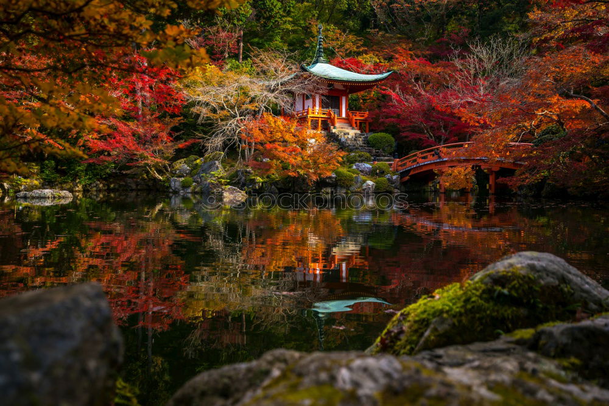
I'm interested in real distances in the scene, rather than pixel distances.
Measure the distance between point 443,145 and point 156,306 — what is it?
63.4ft

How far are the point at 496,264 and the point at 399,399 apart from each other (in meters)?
1.44

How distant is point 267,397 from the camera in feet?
4.03

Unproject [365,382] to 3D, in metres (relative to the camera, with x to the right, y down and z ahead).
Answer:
(0.18, 0.52, 1.21)

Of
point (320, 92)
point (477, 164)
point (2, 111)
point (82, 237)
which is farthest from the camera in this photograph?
point (320, 92)

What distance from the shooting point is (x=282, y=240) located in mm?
8164

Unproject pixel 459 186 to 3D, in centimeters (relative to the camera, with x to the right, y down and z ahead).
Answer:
(849, -90, 2278)

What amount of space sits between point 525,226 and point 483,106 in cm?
640

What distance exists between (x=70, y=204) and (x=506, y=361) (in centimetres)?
1729

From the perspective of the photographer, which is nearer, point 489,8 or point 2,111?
point 2,111

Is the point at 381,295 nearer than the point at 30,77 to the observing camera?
No

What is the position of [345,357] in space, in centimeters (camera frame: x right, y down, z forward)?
(14, 51, 138)

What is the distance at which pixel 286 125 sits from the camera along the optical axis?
20609 mm

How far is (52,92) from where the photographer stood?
3.02 m

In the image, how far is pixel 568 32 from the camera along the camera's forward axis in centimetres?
873

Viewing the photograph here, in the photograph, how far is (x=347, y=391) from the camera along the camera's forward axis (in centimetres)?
118

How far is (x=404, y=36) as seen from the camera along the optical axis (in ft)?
105

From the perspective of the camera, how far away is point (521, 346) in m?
1.85

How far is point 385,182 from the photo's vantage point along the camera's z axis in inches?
902

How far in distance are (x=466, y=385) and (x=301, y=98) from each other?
29.2m

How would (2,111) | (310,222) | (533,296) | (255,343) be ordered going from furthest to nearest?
(310,222) > (255,343) > (2,111) > (533,296)

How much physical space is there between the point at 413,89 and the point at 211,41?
13.3 meters

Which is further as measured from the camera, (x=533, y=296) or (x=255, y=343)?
(x=255, y=343)
